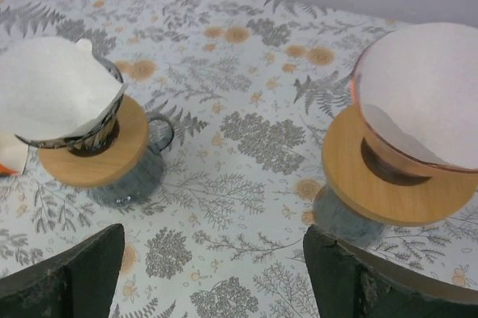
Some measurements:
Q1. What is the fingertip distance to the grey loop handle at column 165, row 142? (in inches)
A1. 13.0 inches.

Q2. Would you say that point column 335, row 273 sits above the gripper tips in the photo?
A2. No.

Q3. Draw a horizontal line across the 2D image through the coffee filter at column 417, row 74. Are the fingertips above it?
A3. No.

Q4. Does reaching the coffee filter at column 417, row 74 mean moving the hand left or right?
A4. Right.

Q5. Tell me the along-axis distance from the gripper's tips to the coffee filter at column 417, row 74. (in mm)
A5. 101 millimetres.

